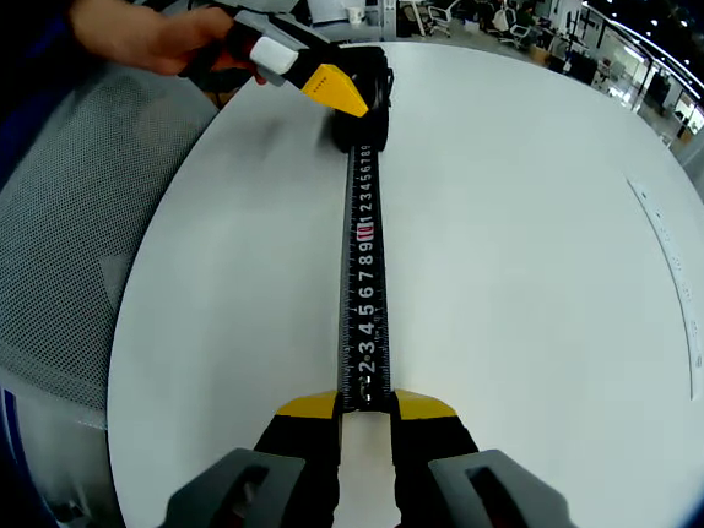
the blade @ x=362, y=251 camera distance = 14.4 centimetres
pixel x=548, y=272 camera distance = 14.6 centimetres
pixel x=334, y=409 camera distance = 8.7 centimetres
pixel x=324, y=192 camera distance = 19.5 centimetres
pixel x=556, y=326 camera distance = 12.8 centimetres
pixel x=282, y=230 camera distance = 18.2 centimetres
